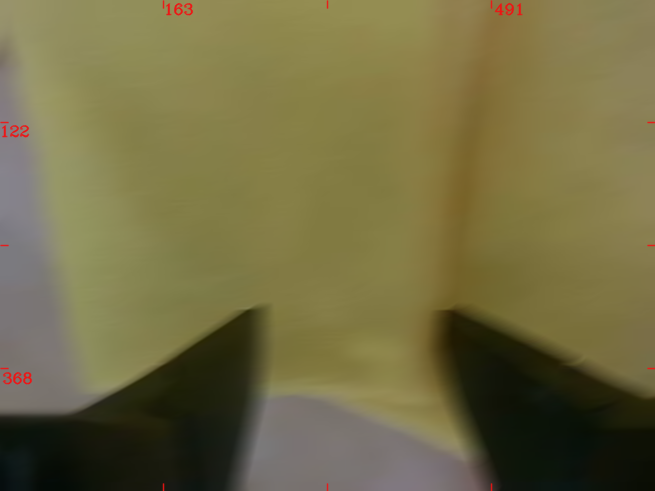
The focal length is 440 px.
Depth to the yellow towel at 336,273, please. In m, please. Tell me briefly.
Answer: About 0.124 metres from the camera.
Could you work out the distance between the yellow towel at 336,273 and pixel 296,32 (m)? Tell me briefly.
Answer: About 0.062 metres.
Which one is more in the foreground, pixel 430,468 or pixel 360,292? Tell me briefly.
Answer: Pretty sure it's pixel 360,292.
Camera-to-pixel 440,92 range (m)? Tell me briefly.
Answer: I'd say 0.101 metres.
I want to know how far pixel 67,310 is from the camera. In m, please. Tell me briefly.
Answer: Maybe 0.147 metres.
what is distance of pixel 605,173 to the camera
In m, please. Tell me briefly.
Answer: 0.103 metres or so.
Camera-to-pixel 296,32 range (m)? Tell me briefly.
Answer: About 0.102 metres.
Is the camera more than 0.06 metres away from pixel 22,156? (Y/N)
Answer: Y
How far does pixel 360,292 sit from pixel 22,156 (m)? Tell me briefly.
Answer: Around 0.109 metres.
